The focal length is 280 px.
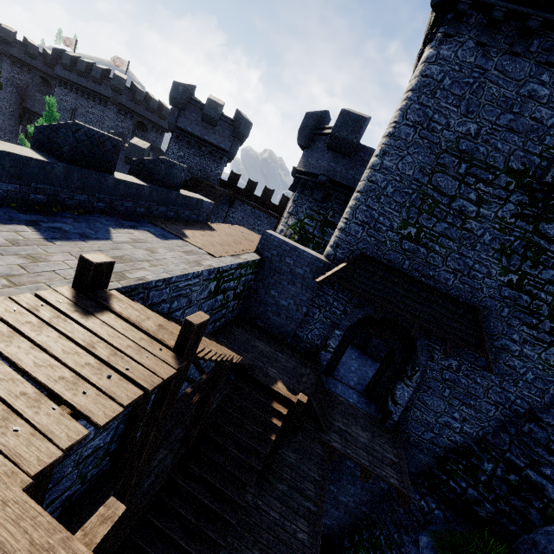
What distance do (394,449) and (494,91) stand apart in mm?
12200

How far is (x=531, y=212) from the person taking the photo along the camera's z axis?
882 centimetres

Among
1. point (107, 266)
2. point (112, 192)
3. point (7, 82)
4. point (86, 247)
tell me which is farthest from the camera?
point (7, 82)

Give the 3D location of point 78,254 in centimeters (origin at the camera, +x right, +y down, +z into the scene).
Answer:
(-359, -41, 500)

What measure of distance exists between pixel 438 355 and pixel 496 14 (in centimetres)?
1081

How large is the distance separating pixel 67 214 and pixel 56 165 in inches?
41.9

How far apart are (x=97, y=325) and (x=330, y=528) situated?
1460 cm

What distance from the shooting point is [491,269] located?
30.6 ft

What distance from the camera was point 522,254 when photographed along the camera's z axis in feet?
29.6

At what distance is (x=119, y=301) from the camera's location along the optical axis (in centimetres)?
385

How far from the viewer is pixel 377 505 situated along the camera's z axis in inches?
450

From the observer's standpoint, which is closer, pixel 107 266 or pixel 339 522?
pixel 107 266

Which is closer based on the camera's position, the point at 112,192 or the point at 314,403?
the point at 112,192

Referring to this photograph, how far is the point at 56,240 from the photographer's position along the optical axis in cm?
513

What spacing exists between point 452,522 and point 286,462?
5.95m

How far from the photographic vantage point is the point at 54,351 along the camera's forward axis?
2680mm

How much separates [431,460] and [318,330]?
6.51 meters

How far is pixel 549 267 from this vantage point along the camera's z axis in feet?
29.1

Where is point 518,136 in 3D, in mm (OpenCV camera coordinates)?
(7554, -4392, 8648)

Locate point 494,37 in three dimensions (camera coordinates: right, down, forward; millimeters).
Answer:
(6674, -7338, 8492)

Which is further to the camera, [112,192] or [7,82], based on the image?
[7,82]

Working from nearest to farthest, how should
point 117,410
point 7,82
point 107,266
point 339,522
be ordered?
point 117,410
point 107,266
point 339,522
point 7,82

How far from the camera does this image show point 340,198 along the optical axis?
15.1 m
